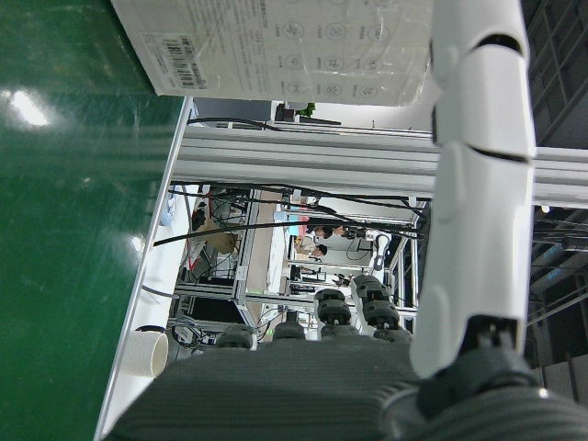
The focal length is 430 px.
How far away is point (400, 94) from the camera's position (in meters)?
0.27

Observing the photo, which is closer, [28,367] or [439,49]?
[439,49]

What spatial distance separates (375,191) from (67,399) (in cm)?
35.4

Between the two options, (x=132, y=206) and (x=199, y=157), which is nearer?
(x=132, y=206)

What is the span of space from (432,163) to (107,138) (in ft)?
1.14

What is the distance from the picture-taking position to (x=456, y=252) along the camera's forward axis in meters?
0.07

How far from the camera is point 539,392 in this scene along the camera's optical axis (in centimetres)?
6.6

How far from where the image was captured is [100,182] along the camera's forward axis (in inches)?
8.46

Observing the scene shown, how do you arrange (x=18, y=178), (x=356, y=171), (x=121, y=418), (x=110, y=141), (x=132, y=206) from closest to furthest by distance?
(x=121, y=418) < (x=18, y=178) < (x=110, y=141) < (x=132, y=206) < (x=356, y=171)

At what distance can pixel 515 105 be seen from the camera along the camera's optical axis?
74mm

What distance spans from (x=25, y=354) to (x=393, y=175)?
0.38 m

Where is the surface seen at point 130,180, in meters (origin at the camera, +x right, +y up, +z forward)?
(-0.097, 0.025, 0.251)

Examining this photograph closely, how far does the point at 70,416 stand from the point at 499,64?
227 mm

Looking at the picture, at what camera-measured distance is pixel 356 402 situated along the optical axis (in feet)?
0.26

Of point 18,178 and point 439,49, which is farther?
point 18,178

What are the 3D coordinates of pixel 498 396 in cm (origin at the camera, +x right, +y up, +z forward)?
(3.2, -2.7, 6.6)

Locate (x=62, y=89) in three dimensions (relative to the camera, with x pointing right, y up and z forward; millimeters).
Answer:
(-98, 56, 179)

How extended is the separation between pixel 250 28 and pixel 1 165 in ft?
0.45

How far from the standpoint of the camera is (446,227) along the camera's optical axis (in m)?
0.07

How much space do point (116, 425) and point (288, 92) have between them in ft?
0.76

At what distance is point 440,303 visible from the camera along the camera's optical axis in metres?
0.07

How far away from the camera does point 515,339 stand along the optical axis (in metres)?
0.07

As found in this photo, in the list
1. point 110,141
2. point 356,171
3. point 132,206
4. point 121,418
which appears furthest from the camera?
point 356,171
